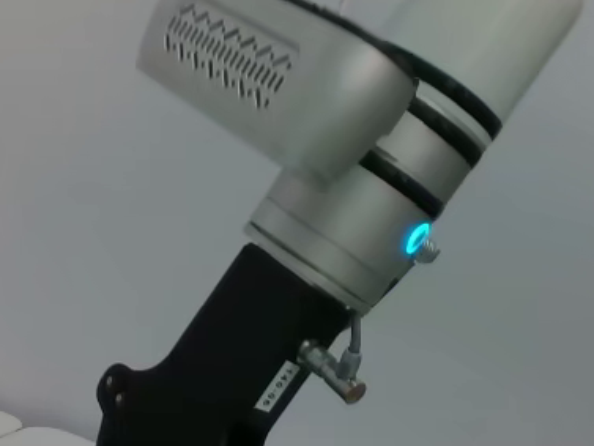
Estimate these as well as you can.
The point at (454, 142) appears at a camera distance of 33.9 cm.
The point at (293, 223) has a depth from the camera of 34.2 cm.
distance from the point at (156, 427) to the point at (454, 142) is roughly 15.3 cm
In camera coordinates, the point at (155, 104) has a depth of 82.8 cm.
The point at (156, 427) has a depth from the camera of 36.2 cm.
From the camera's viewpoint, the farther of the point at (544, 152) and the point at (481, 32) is the point at (544, 152).
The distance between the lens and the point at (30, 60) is 84.9 cm.
